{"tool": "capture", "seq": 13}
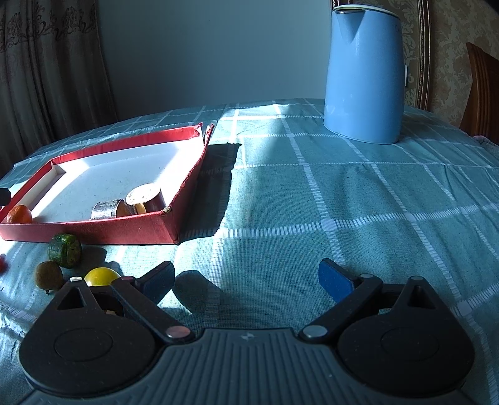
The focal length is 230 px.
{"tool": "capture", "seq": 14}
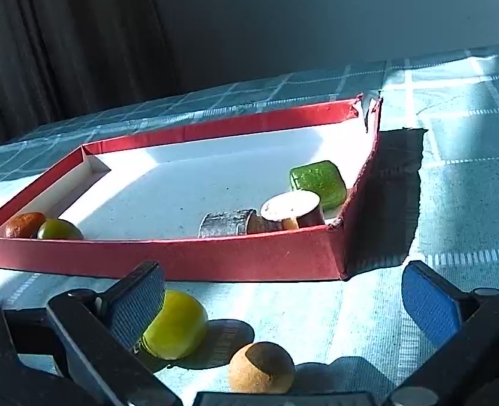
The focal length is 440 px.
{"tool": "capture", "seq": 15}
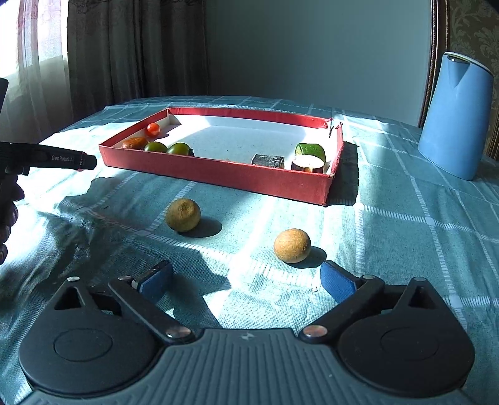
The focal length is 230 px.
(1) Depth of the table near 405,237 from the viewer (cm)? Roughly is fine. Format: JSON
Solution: {"estimate_cm": 19}
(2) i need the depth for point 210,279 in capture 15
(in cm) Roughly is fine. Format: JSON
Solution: {"estimate_cm": 15}
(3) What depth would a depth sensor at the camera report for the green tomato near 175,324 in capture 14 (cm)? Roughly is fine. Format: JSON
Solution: {"estimate_cm": 21}
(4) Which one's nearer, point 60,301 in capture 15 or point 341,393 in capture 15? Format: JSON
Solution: {"estimate": "point 341,393 in capture 15"}
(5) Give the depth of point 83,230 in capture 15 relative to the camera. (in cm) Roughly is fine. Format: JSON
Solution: {"estimate_cm": 18}
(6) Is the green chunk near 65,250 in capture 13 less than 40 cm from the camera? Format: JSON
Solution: {"estimate": true}
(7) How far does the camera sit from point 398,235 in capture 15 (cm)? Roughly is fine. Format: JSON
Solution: {"estimate_cm": 19}
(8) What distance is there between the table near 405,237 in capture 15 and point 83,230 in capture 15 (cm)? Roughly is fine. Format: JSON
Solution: {"estimate_cm": 31}
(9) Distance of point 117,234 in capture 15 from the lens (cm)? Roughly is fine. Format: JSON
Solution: {"estimate_cm": 18}
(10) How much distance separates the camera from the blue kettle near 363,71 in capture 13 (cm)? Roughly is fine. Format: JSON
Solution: {"estimate_cm": 28}
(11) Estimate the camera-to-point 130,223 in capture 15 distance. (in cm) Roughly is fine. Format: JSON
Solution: {"estimate_cm": 20}
